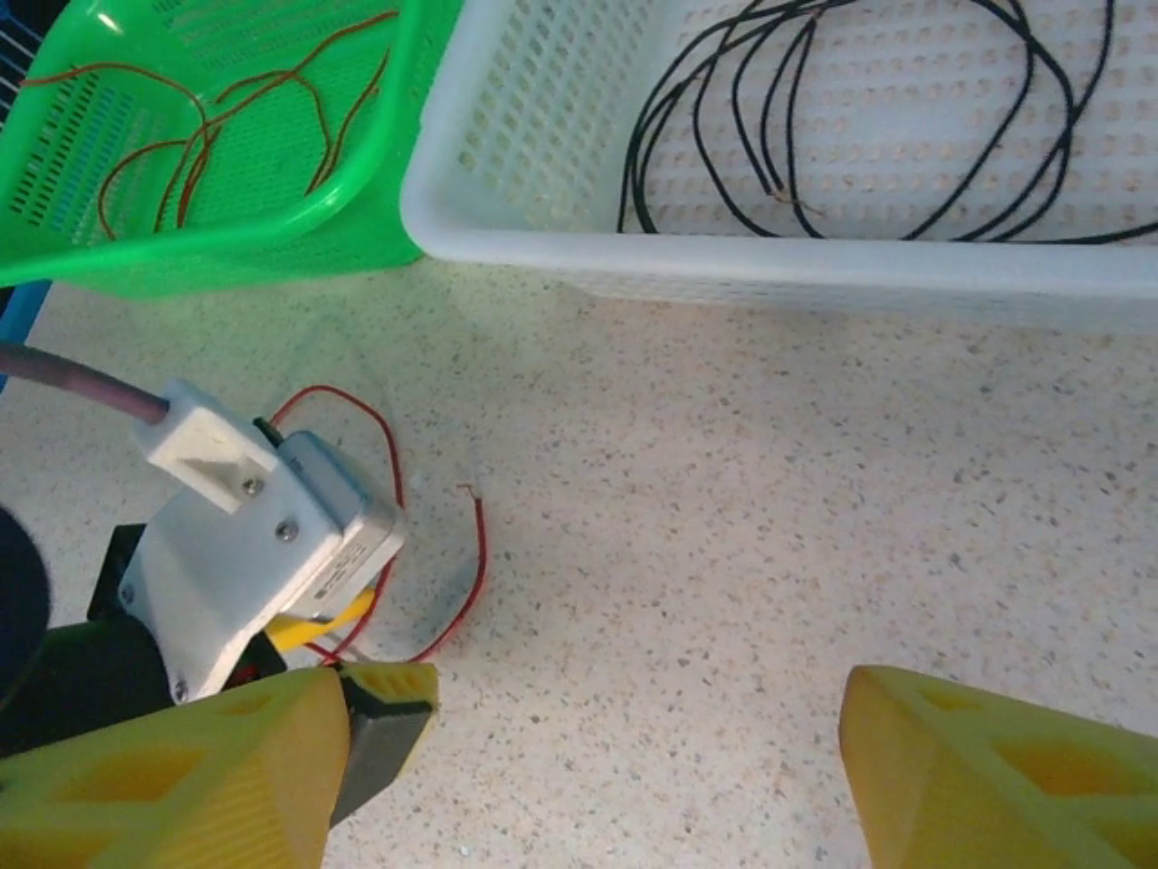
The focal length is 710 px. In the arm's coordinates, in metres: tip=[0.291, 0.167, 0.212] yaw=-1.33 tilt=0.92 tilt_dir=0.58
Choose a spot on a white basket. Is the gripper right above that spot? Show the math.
White basket: at (545, 82)
Spot straight below the gripper: (807, 720)
Gap right in the picture: about -0.075 m
Gap up in the picture: about 0.280 m
Picture right, in the arm's axes = (cos(yaw), sin(yaw)) = (cos(-1.33), sin(-1.33)) = (0.238, -0.971)
Picture up, in the arm's axes = (-sin(yaw), cos(yaw)) = (0.971, 0.238)
Move = gap right * picture right + gap up * picture up = -0.075 * (0.238, -0.971) + 0.280 * (0.971, 0.238) = (0.254, 0.139) m
New position = tip + move = (0.291, 0.167) + (0.254, 0.139) = (0.545, 0.306) m
Distance to move = sqrt(0.254^2 + 0.139^2) = 0.290 m
Lined up (within 0.02 m)? 0.290 >= 0.02, so no
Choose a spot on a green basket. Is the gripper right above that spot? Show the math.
Green basket: at (256, 230)
Spot straight below the gripper: (807, 720)
Gap right in the picture: about -0.216 m
Gap up in the picture: about 0.220 m
Picture right, in the arm's axes = (cos(yaw), sin(yaw)) = (cos(-1.33), sin(-1.33)) = (0.238, -0.971)
Picture up, in the arm's axes = (-sin(yaw), cos(yaw)) = (0.971, 0.238)
Move = gap right * picture right + gap up * picture up = -0.216 * (0.238, -0.971) + 0.220 * (0.971, 0.238) = (0.162, 0.262) m
New position = tip + move = (0.291, 0.167) + (0.162, 0.262) = (0.453, 0.429) m
Distance to move = sqrt(0.162^2 + 0.262^2) = 0.308 m
Lined up (within 0.02 m)? 0.308 >= 0.02, so no
